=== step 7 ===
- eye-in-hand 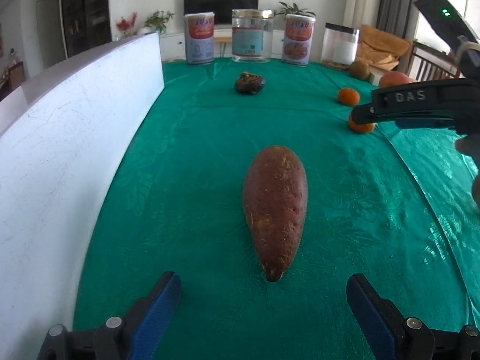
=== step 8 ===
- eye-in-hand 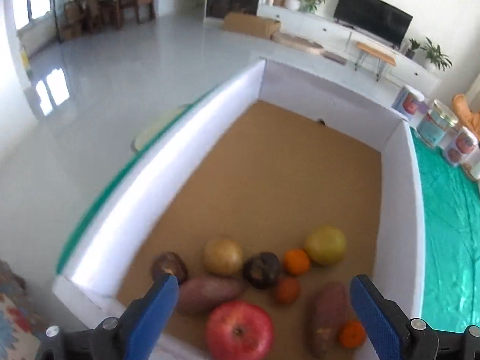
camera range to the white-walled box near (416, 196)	0.236 meters
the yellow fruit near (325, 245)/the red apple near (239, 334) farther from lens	The yellow fruit
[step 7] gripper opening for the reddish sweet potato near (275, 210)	0.033 meters
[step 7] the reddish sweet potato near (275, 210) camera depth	0.114 meters
